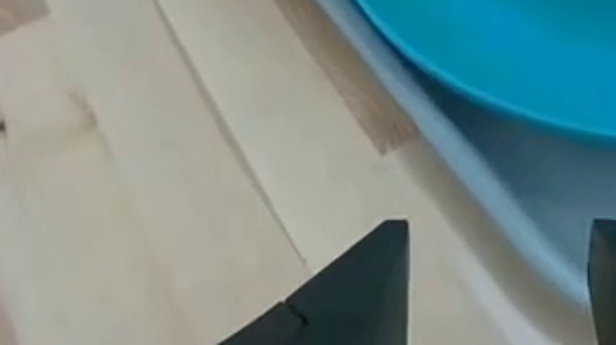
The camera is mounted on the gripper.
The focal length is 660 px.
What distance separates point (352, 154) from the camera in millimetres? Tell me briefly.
I'd say 254 mm.
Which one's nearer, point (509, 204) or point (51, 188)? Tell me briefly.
Point (509, 204), by the look of it.
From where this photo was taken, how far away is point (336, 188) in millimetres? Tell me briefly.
Depth: 249 mm.
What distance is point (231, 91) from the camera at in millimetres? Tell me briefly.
Point (231, 91) sits about 278 mm away.
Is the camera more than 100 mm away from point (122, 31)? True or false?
true
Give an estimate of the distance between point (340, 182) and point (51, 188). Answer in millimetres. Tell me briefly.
I get 110 mm.
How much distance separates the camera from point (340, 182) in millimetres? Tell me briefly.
Roughly 249 mm.
